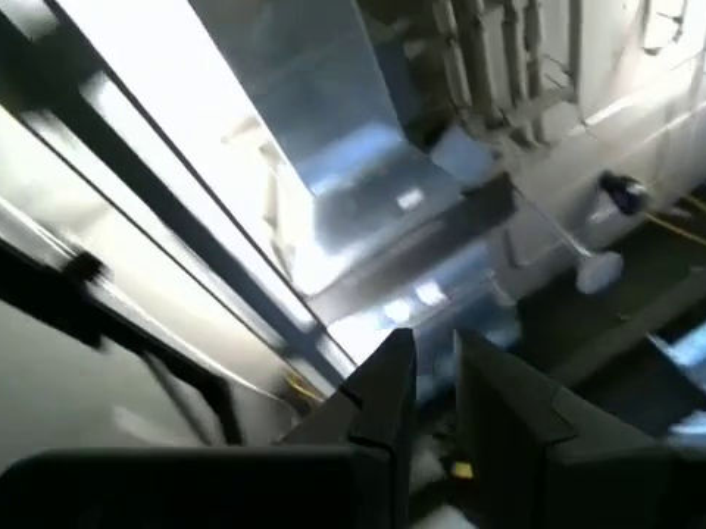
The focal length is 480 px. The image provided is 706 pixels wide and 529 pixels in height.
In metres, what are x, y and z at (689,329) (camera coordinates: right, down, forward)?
(2.281, 0.444, 3.034)

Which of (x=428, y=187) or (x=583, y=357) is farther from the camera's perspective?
(x=583, y=357)

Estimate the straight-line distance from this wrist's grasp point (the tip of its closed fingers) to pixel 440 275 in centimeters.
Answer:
249.7

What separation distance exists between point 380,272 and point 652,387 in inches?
84.81

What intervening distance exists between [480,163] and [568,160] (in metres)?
0.592

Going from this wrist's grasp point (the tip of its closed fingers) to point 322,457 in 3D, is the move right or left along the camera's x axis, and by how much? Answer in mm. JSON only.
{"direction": "left", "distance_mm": 23}

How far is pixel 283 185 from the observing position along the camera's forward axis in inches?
73.14

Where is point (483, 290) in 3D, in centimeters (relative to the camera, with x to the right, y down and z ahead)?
(77.4, 15.2, 277.4)

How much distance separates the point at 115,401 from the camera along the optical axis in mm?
1535

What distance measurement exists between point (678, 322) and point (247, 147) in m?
3.030

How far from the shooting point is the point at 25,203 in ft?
4.701

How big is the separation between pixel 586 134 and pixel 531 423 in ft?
8.628

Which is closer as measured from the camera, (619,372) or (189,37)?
(189,37)

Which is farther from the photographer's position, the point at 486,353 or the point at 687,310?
the point at 687,310

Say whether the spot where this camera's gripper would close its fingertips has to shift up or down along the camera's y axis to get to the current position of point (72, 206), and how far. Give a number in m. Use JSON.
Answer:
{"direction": "up", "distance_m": 0.192}

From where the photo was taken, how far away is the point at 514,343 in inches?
132.05

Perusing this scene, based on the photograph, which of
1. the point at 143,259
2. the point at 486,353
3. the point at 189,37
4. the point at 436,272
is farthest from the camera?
the point at 436,272

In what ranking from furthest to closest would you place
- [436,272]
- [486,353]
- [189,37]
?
[436,272], [189,37], [486,353]

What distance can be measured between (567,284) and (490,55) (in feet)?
6.603

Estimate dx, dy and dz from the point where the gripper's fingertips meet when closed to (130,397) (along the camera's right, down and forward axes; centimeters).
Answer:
(-71.1, 39.7, 144.3)

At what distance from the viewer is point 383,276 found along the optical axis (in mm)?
2403

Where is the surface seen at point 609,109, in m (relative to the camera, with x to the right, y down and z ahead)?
(1.279, -0.774, 2.268)

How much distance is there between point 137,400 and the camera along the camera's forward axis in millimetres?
1565

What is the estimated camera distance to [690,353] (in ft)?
9.914

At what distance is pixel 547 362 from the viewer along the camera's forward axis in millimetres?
3267

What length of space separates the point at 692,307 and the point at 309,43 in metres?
3.043

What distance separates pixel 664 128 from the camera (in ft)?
8.265
